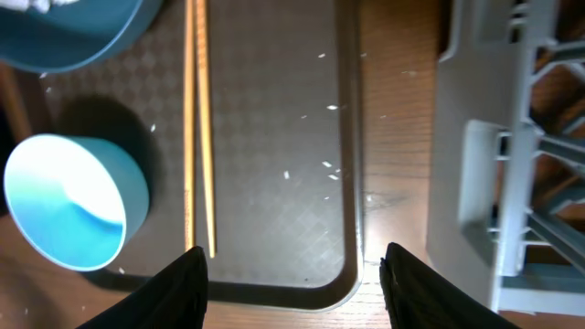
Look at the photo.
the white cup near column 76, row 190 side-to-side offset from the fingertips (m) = 0.213 to the left
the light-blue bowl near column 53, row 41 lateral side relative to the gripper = left
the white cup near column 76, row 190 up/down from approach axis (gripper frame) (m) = 0.075 down
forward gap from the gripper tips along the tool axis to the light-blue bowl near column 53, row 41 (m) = 0.188
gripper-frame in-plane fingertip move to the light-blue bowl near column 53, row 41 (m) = 0.196 to the left and 0.062 up
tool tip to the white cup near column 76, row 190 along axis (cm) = 18.1
